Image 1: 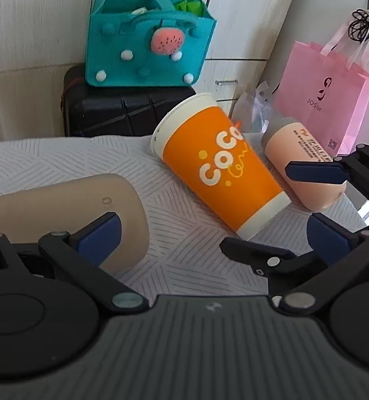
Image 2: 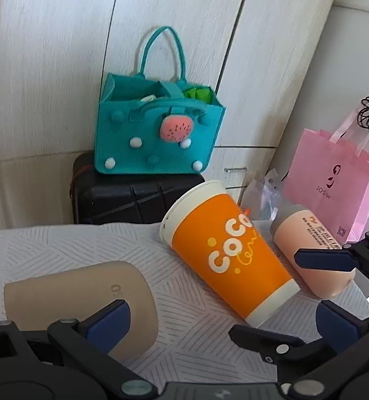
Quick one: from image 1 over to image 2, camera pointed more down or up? up
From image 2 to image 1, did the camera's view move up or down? down
